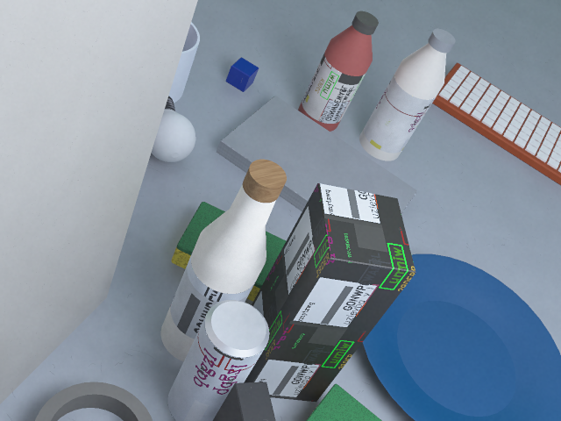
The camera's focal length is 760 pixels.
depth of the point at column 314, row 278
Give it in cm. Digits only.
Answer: 59
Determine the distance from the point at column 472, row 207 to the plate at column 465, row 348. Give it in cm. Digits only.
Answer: 25
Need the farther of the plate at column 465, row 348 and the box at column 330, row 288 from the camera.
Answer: plate
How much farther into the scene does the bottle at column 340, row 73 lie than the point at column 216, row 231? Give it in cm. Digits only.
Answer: 34
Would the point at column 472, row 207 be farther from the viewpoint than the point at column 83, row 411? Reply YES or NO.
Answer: YES.
